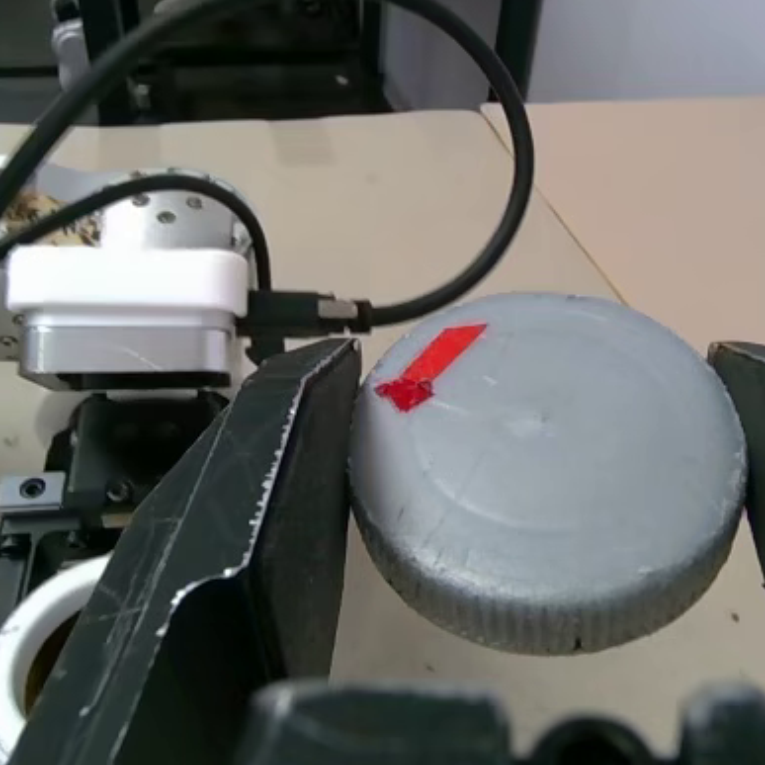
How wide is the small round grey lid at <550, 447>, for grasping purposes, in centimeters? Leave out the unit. 4.3
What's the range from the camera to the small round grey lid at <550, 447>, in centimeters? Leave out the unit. 8.4
